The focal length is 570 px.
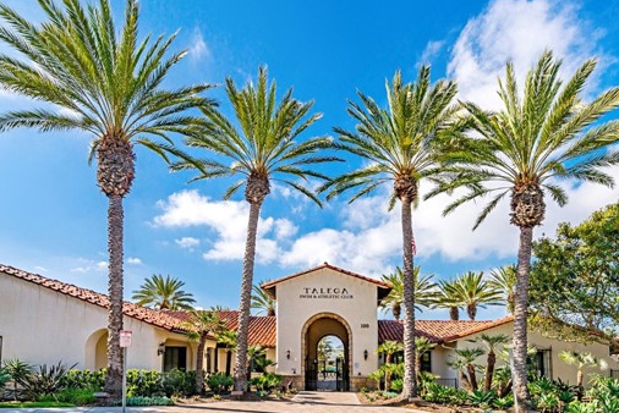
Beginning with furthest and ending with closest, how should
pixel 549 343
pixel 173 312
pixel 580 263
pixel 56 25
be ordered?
pixel 173 312, pixel 549 343, pixel 580 263, pixel 56 25

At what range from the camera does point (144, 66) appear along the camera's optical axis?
792 inches

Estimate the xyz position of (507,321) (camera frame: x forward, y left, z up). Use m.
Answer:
(27.41, -9.47, -5.53)

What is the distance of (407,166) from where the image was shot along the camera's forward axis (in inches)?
921

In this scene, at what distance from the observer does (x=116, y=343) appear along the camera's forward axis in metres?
19.6

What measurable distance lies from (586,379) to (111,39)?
25211 mm

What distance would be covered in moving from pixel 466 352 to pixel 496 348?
6378 mm

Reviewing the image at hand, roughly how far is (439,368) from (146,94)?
1957 cm

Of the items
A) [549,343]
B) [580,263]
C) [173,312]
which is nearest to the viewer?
[580,263]

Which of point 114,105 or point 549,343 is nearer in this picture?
point 114,105

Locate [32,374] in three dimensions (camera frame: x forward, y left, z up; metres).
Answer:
(20.14, 9.52, -5.78)

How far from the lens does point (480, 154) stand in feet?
67.0

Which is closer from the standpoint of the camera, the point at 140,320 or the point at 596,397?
the point at 596,397

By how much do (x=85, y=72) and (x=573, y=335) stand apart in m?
21.3

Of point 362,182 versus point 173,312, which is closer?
point 362,182

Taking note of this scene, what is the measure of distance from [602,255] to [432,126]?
804 cm

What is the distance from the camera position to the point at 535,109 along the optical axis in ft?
62.6

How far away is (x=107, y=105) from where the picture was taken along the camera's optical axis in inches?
786

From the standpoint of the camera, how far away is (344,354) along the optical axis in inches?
1271

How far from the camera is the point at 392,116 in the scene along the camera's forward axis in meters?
22.9

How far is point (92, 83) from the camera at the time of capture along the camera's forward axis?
1936 cm

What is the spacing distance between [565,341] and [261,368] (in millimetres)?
14400

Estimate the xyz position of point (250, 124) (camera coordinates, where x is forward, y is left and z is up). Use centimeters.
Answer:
(2382, 245, 342)
